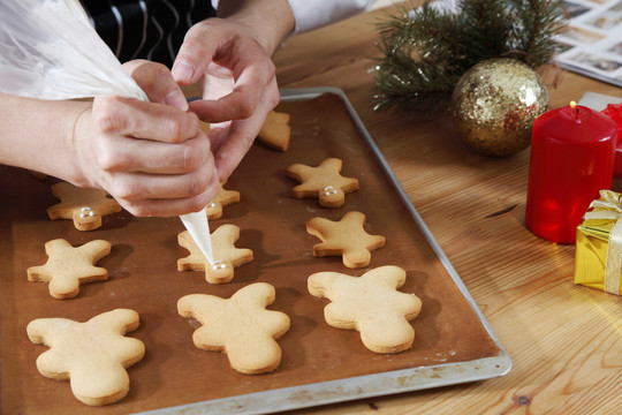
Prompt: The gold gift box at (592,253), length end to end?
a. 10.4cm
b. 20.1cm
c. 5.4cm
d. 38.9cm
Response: c

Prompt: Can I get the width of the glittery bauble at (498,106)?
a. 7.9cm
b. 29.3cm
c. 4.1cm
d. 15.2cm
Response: a

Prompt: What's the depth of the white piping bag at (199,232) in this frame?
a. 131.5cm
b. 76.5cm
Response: b

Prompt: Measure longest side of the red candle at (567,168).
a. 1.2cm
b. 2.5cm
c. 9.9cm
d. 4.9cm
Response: c

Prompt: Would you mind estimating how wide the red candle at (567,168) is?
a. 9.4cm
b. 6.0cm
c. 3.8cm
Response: b

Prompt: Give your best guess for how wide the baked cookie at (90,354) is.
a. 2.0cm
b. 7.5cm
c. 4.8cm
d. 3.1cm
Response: b

